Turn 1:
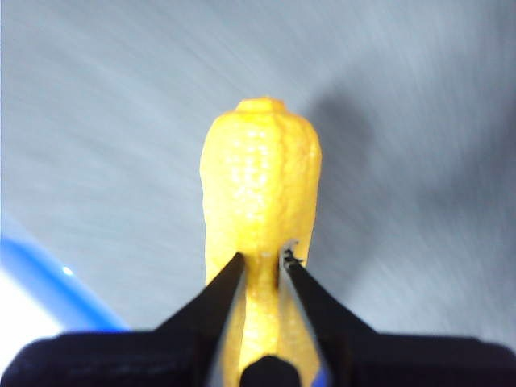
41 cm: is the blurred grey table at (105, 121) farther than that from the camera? no
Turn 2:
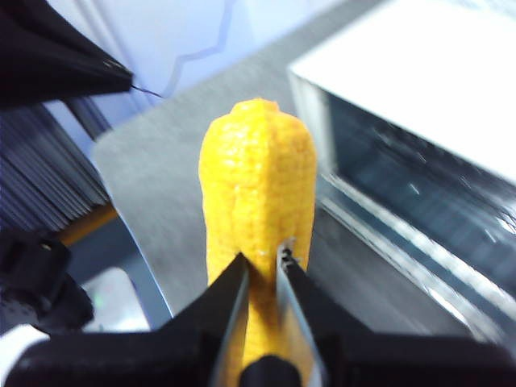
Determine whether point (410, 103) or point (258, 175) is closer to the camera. point (258, 175)
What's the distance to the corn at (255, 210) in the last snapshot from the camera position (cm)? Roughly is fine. roughly 12 cm
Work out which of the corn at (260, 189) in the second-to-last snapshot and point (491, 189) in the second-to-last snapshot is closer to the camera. the corn at (260, 189) in the second-to-last snapshot
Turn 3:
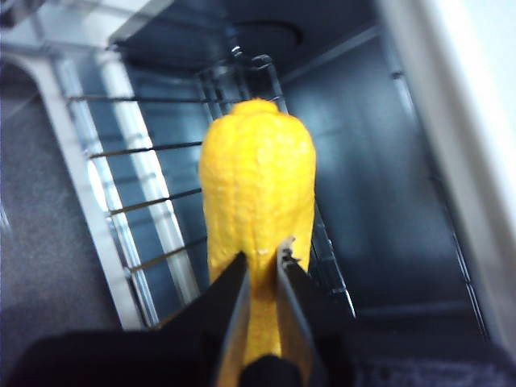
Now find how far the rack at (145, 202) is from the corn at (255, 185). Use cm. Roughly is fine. roughly 11 cm
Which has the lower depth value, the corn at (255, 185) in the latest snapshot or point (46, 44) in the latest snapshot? the corn at (255, 185) in the latest snapshot
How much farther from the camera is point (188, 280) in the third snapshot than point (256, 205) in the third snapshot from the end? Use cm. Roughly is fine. 9 cm
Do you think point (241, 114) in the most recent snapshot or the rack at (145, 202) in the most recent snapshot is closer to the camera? point (241, 114) in the most recent snapshot
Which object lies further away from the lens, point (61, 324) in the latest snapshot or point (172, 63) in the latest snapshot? point (172, 63) in the latest snapshot
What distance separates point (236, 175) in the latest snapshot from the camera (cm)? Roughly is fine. roughly 12 cm
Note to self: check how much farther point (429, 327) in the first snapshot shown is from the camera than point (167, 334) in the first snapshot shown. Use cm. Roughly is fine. roughly 14 cm
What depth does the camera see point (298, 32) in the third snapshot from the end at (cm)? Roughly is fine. roughly 18 cm
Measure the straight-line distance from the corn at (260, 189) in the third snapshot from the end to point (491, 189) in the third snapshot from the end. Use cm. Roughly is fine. roughly 13 cm
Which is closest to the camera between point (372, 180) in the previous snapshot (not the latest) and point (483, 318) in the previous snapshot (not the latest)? point (483, 318) in the previous snapshot (not the latest)
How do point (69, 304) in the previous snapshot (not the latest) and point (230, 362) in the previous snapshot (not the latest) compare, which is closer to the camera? point (230, 362) in the previous snapshot (not the latest)
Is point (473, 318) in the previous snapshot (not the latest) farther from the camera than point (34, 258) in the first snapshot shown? yes
